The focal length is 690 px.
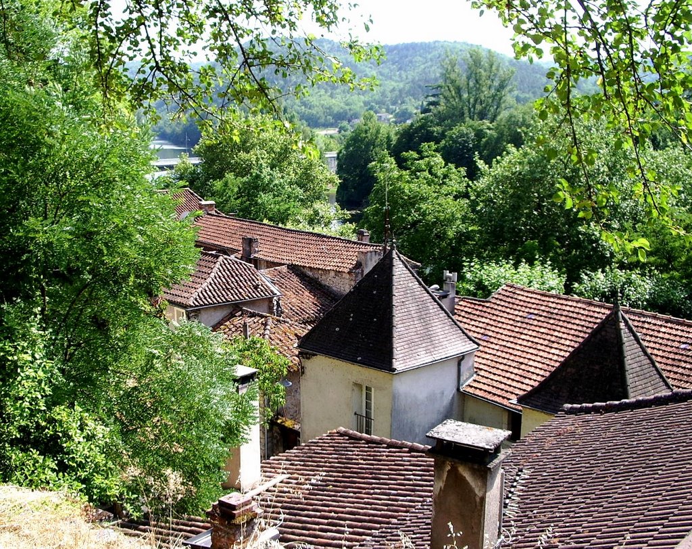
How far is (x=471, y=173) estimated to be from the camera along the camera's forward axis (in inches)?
2276

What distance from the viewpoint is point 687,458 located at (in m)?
6.72

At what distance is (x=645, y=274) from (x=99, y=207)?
2151 centimetres

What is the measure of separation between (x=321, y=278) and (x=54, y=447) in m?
18.8

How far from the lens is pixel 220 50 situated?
6.33 m

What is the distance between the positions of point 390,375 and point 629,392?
4.61 metres

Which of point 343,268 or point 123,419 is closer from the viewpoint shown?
point 123,419

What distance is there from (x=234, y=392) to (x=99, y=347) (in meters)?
1.96

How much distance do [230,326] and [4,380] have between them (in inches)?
508

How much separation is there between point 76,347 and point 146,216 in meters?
2.03

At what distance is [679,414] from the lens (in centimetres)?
853

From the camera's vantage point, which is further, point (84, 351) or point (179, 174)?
point (179, 174)

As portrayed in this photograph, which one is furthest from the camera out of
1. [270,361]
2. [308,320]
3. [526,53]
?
[308,320]

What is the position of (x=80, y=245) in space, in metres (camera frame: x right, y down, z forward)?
(-3.32, -0.36, 8.63)

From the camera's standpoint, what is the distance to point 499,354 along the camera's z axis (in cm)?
1587

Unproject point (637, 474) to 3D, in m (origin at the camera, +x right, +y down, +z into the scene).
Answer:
(2.88, 1.98, 6.80)

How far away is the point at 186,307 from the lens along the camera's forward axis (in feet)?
68.1

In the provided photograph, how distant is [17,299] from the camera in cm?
866

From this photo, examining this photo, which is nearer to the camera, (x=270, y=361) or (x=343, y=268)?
(x=270, y=361)

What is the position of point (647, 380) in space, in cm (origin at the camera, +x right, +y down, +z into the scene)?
(518, 183, 1187)

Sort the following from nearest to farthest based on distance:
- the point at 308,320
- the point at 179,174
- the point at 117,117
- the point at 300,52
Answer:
the point at 300,52
the point at 117,117
the point at 308,320
the point at 179,174

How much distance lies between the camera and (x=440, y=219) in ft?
110

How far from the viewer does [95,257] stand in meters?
9.04
